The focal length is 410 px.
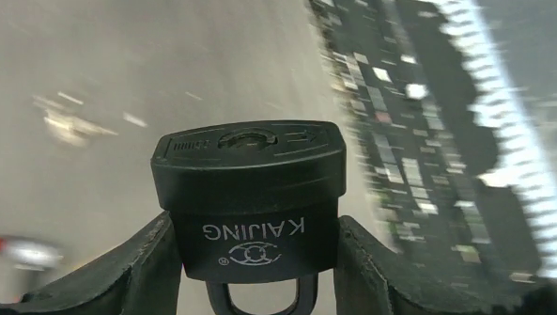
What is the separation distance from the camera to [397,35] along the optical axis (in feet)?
1.231

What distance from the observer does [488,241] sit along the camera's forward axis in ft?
1.107

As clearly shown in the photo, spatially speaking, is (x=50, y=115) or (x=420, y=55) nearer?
(x=420, y=55)

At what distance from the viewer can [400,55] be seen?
372 millimetres

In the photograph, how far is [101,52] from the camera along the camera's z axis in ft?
1.325

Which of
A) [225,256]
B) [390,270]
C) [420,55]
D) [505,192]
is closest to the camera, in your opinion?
[390,270]

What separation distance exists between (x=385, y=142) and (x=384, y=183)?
0.036m

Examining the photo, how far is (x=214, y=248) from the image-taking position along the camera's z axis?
0.121 m

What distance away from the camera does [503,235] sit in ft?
1.103

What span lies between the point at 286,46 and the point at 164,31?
12.2 centimetres

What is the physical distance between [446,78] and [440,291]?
32.0cm

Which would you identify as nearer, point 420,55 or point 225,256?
point 225,256

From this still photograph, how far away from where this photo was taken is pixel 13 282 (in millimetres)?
374

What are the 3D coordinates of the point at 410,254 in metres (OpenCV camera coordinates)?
(0.111, 0.082, 0.344)

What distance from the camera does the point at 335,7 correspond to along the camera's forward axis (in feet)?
1.268

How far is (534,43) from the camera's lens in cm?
36.1

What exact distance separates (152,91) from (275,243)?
0.311m

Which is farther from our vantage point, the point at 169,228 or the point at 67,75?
the point at 67,75

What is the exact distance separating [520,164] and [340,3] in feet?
0.692

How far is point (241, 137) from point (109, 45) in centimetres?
33.6

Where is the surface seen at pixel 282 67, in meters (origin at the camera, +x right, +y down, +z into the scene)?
(0.003, -0.083, 0.383)

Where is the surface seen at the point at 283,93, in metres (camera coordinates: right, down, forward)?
(0.004, -0.058, 0.379)

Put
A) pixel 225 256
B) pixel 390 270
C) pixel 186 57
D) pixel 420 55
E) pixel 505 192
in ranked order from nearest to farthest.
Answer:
pixel 390 270 → pixel 225 256 → pixel 505 192 → pixel 420 55 → pixel 186 57
